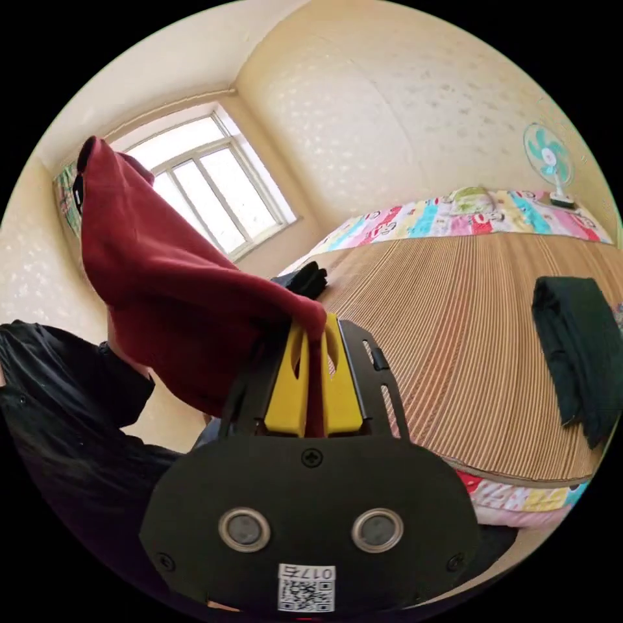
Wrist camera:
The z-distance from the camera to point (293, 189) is six feet.
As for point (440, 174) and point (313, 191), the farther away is point (313, 191).
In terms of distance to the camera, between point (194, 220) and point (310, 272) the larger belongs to point (194, 220).
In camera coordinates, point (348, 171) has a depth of five feet.
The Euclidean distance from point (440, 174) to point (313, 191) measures five feet.
